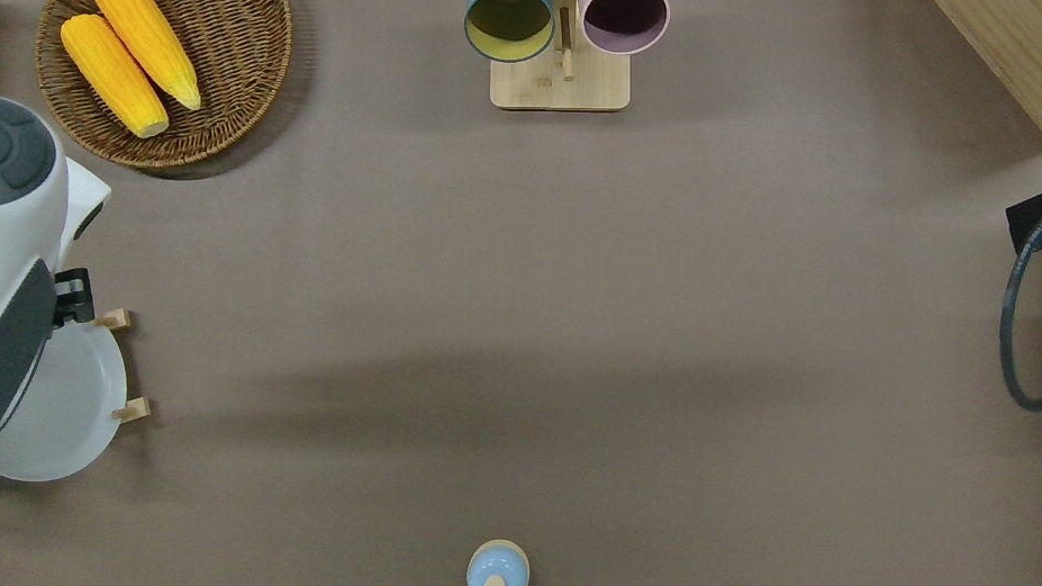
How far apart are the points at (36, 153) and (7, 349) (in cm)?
9.3
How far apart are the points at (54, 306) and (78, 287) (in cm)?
20.3
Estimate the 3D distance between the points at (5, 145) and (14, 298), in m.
0.07
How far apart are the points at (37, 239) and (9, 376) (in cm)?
6.7
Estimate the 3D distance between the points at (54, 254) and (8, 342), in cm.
10.9
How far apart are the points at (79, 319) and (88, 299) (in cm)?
4.9
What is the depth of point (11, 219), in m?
0.36
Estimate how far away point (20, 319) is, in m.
0.38
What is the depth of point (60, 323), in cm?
60.4
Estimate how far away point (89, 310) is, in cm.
60.1
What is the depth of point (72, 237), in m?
0.50
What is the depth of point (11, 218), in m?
0.36
